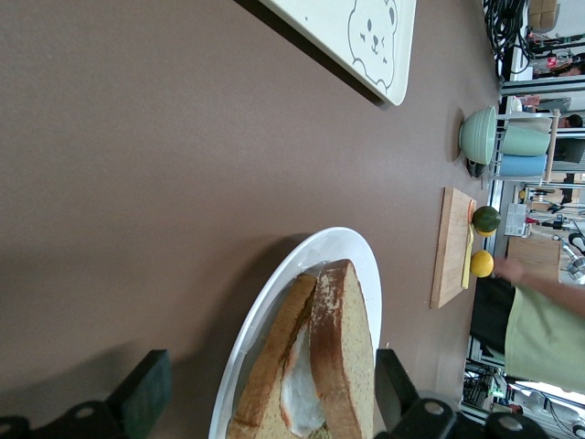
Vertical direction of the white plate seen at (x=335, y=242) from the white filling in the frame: up
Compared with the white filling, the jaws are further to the left in the image.
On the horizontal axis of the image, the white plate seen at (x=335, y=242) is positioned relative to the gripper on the right.
